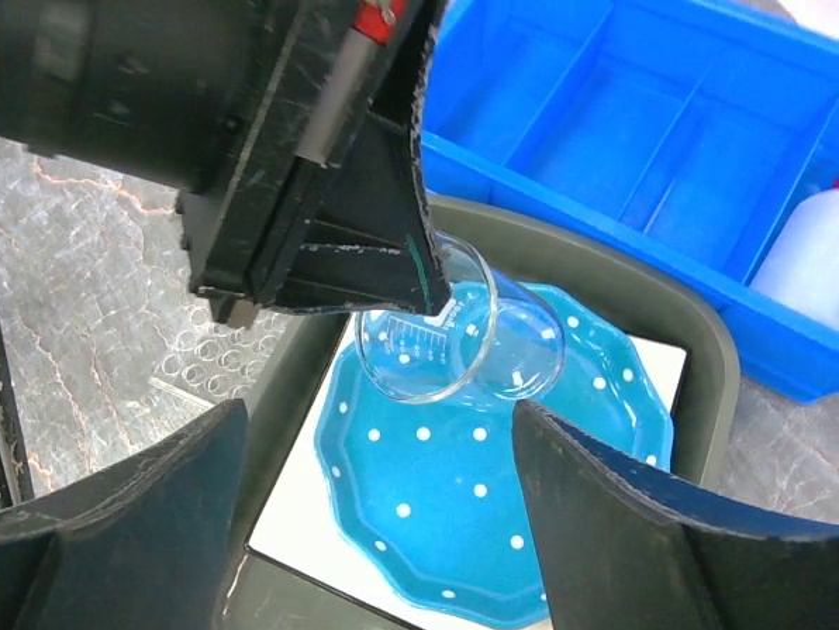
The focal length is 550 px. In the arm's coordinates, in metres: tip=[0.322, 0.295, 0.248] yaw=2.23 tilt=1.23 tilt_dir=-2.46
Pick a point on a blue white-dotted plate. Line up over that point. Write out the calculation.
Blue white-dotted plate: pixel (427, 499)
Going straight down, the gripper lands at: (403, 485)
Gap right in the picture ≈ 0.012 m
Gap up in the picture ≈ -0.008 m
Picture right, in the arm's axes = (cos(yaw), sin(yaw)) = (cos(2.23), sin(2.23)) = (-0.612, 0.790)
Picture up, in the arm's axes = (-sin(yaw), cos(yaw)) = (-0.790, -0.612)
Move = gap right × picture right + gap up × picture up = 0.012 × (-0.612, 0.790) + (-0.008) × (-0.790, -0.612) = (-0.001, 0.014) m
Target = tip + move = (0.322, 0.295) + (-0.001, 0.014) = (0.321, 0.309) m
Distance to move = √((-0.001)² + 0.014²) = 0.014 m
Lined up before moving (within 0.02 m)? 0.014 < 0.02, so yes
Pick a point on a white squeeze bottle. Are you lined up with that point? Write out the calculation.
White squeeze bottle: pixel (800, 271)
Going straight down, the gripper lands at: (403, 485)
Gap right in the picture ≈ 0.246 m
Gap up in the picture ≈ 0.121 m
Picture right, in the arm's axes = (cos(yaw), sin(yaw)) = (cos(2.23), sin(2.23)) = (-0.612, 0.790)
Picture up, in the arm's axes = (-sin(yaw), cos(yaw)) = (-0.790, -0.612)
Move = gap right × picture right + gap up × picture up = 0.246 × (-0.612, 0.790) + 0.121 × (-0.790, -0.612) = (-0.246, 0.120) m
Target = tip + move = (0.322, 0.295) + (-0.246, 0.120) = (0.076, 0.415) m
Distance to move = √((-0.246)² + 0.120²) = 0.274 m
Lined up (within 0.02 m)? 0.274 ≥ 0.02, so no
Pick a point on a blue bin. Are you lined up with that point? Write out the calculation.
Blue bin: pixel (608, 119)
Going straight down, the gripper lands at: (403, 485)
Gap right in the picture ≈ 0.169 m
Gap up in the picture ≈ 0.284 m
Picture right, in the arm's axes = (cos(yaw), sin(yaw)) = (cos(2.23), sin(2.23)) = (-0.612, 0.790)
Picture up, in the arm's axes = (-sin(yaw), cos(yaw)) = (-0.790, -0.612)
Move = gap right × picture right + gap up × picture up = 0.169 × (-0.612, 0.790) + 0.284 × (-0.790, -0.612) = (-0.328, -0.040) m
Target = tip + move = (0.322, 0.295) + (-0.328, -0.040) = (-0.006, 0.255) m
Distance to move = √((-0.328)² + (-0.040)²) = 0.330 m
Lined up (within 0.02 m)? 0.330 ≥ 0.02, so no
